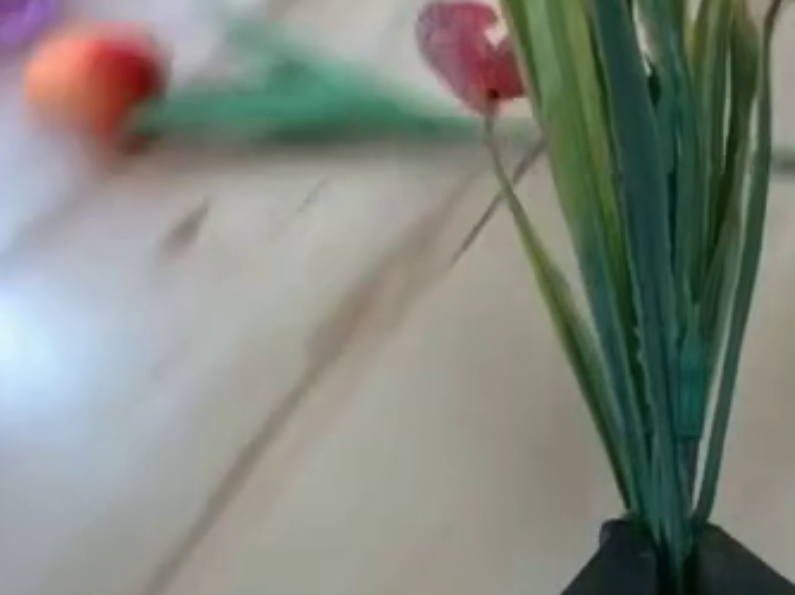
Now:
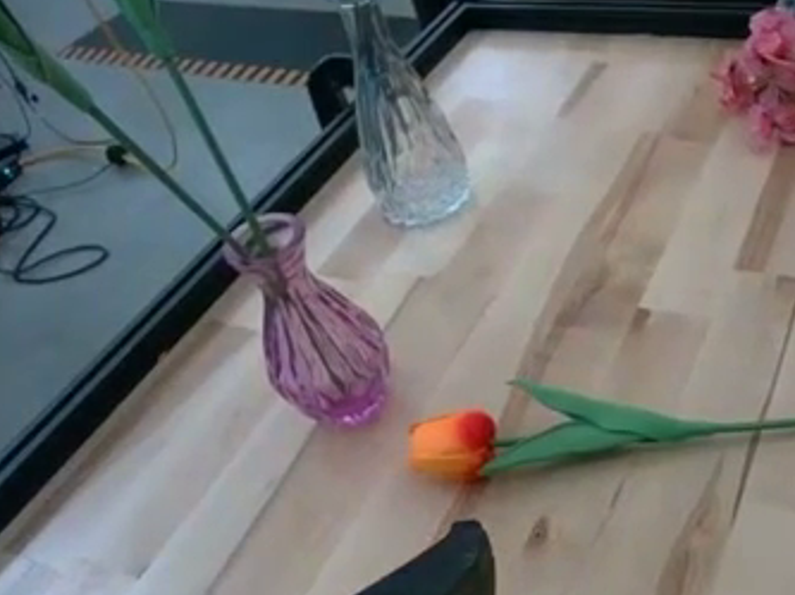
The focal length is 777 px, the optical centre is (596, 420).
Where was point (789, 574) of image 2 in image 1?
[505, 339]
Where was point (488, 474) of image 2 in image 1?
[152, 132]
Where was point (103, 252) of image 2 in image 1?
out of view
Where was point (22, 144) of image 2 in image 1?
out of view
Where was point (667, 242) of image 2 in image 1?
out of view
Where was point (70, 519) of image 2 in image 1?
out of view
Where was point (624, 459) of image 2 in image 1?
[343, 149]
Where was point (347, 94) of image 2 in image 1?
out of view
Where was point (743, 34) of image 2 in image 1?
out of view
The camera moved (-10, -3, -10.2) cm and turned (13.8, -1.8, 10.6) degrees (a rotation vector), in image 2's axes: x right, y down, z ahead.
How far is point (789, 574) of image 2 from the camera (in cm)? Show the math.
Same point in image 1: (505, 339)
Lens distortion: small
Without the rotation = (505, 339) rotated by (-13.8, 1.8, -10.6) degrees = (533, 542)
Parallax in x = 533 - 789 = -256 px
Pixels from centre = 533 - 596 = -63 px
Depth = (focal length * move right - pixels from centre * move ahead) / parallax = (777 * (-10) - (-63) * (-10.2)) / (-256) = (-7770 - 642.6) / (-256) = -8412.6 / (-256) = 32.9 cm
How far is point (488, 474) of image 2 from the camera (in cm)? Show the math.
Same point in image 1: (152, 132)
Lens distortion: small
Without the rotation = (152, 132) rotated by (-13.8, 1.8, -10.6) degrees = (177, 410)
Parallax in x = 177 - 488 = -311 px
Pixels from centre = 177 - 596 = -419 px
Depth = (focal length * move right - pixels from centre * move ahead) / parallax = (777 * (-10) - (-419) * (-10.2)) / (-311) = (-7770 - 4273.8) / (-311) = -12043.8 / (-311) = 38.7 cm
